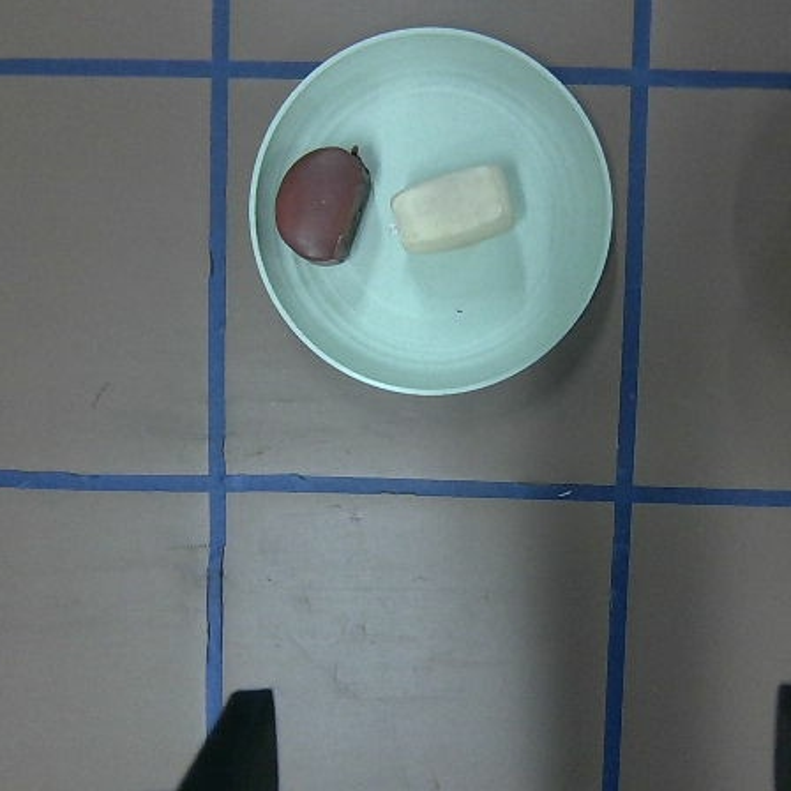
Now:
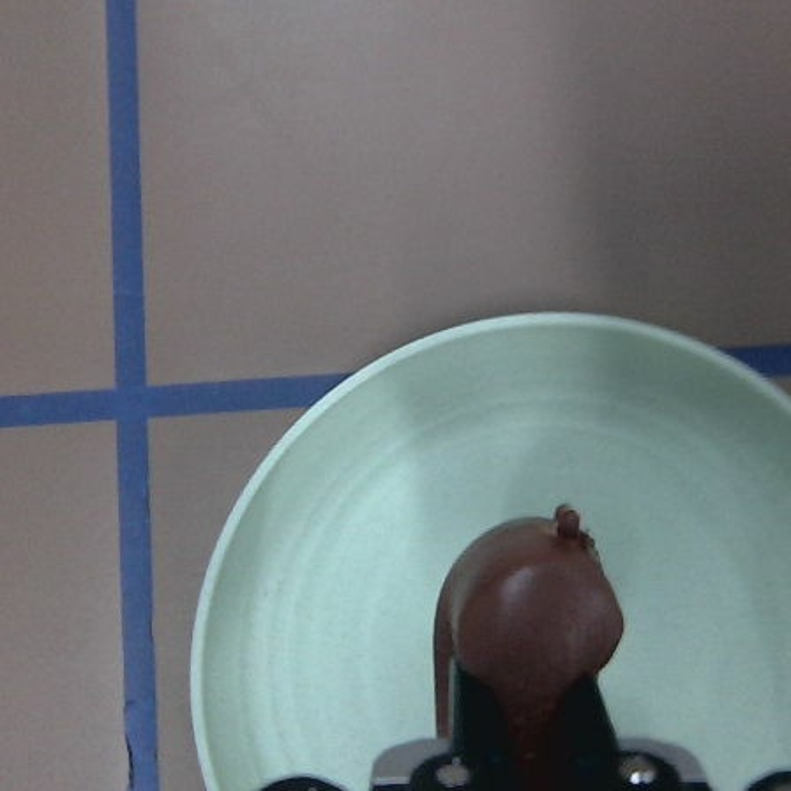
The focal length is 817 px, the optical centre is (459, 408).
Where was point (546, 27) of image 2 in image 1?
out of view
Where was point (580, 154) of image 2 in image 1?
out of view
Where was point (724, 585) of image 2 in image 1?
[527, 191]
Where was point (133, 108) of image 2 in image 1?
out of view
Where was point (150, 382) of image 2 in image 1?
[231, 58]
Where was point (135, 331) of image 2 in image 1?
[224, 28]
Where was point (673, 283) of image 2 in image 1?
[518, 27]
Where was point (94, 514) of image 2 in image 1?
[197, 128]
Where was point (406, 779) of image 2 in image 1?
on the gripper
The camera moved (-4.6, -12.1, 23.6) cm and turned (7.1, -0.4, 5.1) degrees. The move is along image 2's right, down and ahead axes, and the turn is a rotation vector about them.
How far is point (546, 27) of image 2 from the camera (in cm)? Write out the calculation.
In image 1: out of view, so can't triangulate
Estimated depth ≈ 25.8 cm
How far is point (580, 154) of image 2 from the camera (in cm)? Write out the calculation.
In image 1: out of view, so can't triangulate
Estimated depth ≈ 25.6 cm
